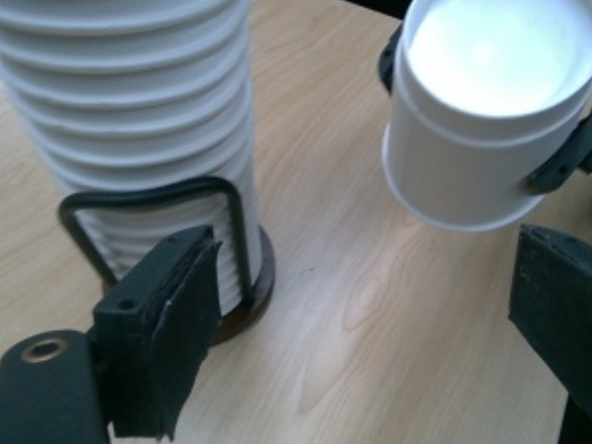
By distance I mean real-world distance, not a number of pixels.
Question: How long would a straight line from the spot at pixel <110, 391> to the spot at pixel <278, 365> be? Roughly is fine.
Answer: 19 centimetres

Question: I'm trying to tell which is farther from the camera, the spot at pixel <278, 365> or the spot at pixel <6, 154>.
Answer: the spot at pixel <6, 154>

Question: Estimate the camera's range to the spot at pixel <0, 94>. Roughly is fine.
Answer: 40 centimetres

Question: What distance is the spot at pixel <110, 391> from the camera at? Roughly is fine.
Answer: 7 centimetres

